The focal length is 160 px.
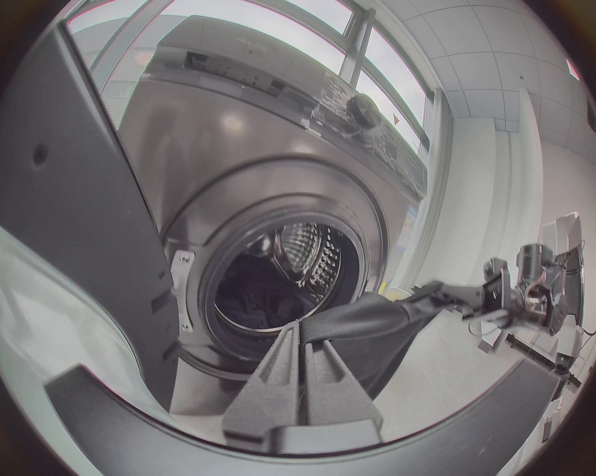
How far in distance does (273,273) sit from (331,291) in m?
0.199

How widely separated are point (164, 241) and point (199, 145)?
0.116 meters

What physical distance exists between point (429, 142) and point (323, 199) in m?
2.319

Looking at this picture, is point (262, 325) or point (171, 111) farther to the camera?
point (262, 325)

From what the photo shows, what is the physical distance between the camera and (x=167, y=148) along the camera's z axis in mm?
126

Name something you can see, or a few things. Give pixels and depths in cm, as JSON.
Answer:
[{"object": "drum", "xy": [261, 297], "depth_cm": 43.3}]

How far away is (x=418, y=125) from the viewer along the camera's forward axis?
53.96 inches

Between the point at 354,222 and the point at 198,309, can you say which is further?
the point at 354,222

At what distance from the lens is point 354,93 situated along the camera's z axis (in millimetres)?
189

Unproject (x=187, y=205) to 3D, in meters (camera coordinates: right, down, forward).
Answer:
(-0.124, -0.036, 0.156)

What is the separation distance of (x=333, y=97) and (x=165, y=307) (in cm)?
32.3

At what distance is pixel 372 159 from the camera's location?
0.239 meters

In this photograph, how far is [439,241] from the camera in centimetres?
176.4

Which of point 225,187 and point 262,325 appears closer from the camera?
point 225,187

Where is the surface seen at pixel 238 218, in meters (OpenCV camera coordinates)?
(-0.073, -0.023, 0.190)

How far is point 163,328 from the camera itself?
0.399ft

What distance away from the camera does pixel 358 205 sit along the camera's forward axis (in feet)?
0.882

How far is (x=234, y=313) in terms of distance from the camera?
35.9 cm
